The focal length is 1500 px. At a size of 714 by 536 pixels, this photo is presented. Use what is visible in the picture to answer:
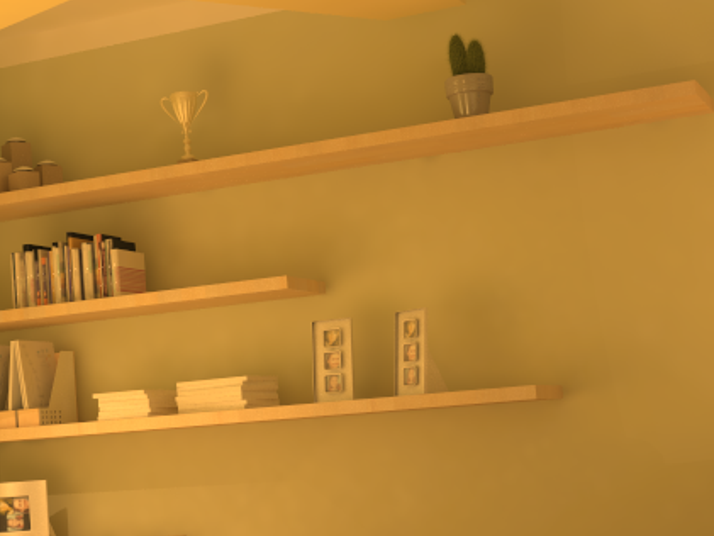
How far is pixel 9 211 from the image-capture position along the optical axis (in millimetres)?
5212

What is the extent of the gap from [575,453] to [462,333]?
0.51 meters

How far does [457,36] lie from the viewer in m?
4.61

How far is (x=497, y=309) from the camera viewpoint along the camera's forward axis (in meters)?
4.69

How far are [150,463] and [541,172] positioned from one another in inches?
65.4

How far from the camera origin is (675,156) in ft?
14.8

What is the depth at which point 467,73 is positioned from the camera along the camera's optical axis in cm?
453

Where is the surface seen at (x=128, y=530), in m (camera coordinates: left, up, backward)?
(0.79, -0.90, -5.13)

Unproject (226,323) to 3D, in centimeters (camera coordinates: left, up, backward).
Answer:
(44, -19, -505)

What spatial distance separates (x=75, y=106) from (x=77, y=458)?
1254 millimetres

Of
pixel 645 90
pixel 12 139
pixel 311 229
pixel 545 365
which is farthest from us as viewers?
pixel 12 139

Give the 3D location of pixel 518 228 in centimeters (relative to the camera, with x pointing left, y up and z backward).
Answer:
(-50, 12, -469)

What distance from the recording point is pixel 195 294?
15.6 feet

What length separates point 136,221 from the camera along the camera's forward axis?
17.1ft

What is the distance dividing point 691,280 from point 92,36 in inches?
89.5

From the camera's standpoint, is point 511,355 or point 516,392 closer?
point 516,392

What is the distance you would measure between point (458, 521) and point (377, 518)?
0.27 metres

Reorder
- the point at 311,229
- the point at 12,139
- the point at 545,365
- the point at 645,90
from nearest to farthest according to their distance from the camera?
the point at 645,90 → the point at 545,365 → the point at 311,229 → the point at 12,139

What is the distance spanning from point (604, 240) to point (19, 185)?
196 centimetres

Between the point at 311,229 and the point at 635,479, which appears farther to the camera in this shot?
the point at 311,229

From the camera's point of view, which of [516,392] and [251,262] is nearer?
[516,392]

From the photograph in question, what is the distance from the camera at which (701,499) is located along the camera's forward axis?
442cm

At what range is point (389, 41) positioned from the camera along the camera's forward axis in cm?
490
